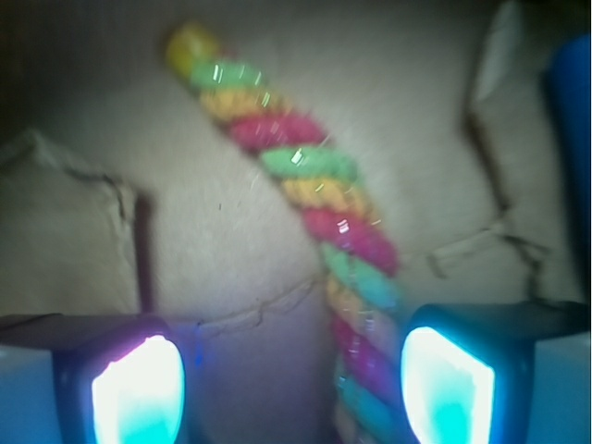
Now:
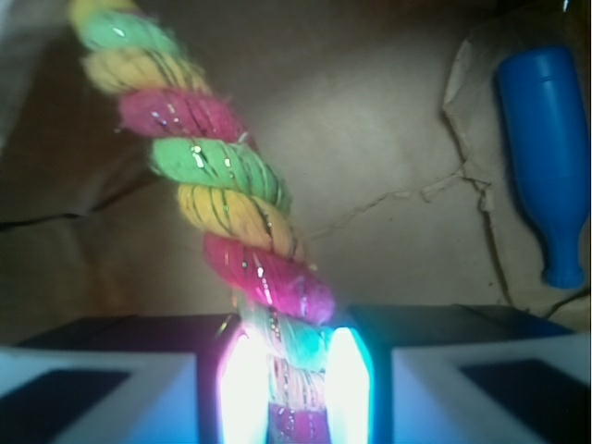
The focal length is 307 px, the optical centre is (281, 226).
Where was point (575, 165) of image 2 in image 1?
out of view
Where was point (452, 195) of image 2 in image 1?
[484, 267]
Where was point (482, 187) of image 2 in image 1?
[536, 255]
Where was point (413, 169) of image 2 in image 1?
[418, 213]
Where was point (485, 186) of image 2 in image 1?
[541, 254]
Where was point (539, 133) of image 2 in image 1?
out of view
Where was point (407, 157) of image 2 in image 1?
[408, 190]
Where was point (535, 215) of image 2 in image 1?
out of view
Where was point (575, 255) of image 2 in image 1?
out of view
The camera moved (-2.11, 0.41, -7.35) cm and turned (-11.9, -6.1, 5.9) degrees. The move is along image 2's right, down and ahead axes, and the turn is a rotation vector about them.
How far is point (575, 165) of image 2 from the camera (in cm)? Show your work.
In image 1: out of view, so can't triangulate
Depth by eye ≈ 11.2 cm
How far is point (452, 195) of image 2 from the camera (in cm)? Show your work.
In image 1: (484, 267)
Lens distortion: too large to triangulate
Depth by eye ≈ 14.6 cm
